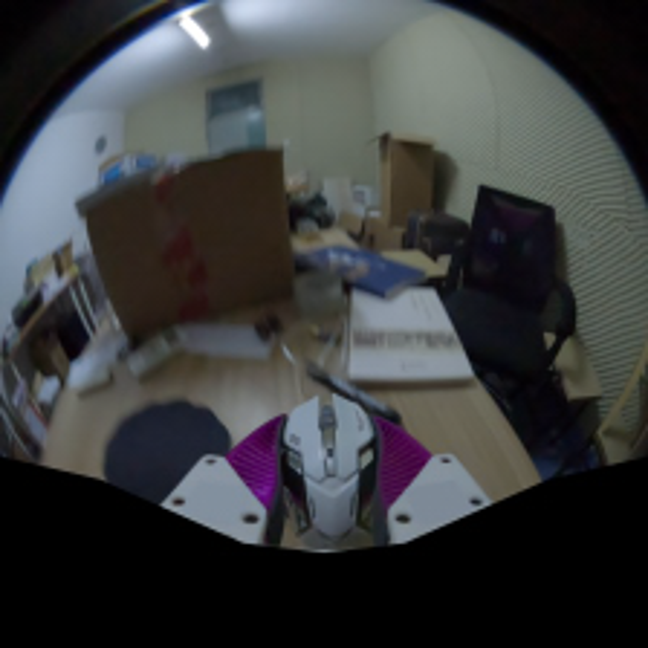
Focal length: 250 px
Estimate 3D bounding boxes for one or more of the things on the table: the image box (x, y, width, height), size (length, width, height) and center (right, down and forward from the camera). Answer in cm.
black pen: [307, 362, 95, 63], [14.6, 1.9, 1.5], [3.2, 8.7, 30.4] cm

